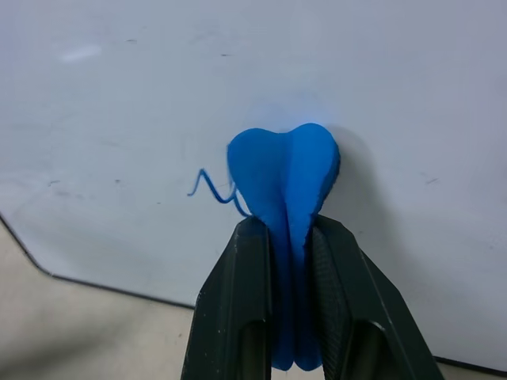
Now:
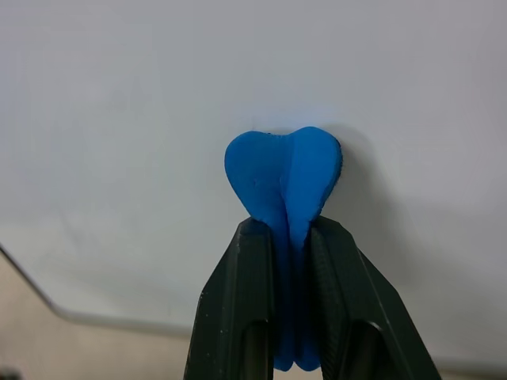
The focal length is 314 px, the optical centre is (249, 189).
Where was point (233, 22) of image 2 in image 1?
out of view
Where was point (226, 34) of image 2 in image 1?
out of view
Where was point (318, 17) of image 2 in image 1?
out of view
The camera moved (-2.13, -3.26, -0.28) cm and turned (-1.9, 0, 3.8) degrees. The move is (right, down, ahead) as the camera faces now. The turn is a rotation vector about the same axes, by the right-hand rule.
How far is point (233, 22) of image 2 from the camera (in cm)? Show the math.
Match in image 1: out of view, so can't triangulate
Depth ≈ 8.4 cm
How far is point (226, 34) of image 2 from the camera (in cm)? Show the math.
Match in image 1: out of view, so can't triangulate
Depth ≈ 8.6 cm
